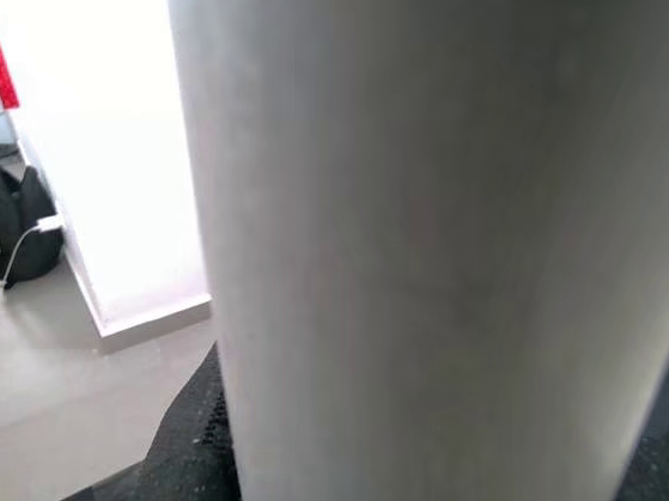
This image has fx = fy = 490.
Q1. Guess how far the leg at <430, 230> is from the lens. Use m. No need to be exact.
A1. About 0.04 metres from the camera.

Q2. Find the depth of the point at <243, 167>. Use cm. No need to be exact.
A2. 4 centimetres or so.

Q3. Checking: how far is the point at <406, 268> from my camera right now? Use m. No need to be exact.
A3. 0.04 metres.

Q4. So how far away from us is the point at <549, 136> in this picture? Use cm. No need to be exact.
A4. Estimated at 4 centimetres.

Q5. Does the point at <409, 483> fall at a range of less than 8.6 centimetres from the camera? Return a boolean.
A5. True

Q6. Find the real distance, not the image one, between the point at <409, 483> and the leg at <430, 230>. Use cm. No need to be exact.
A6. Best guess: 3 centimetres.

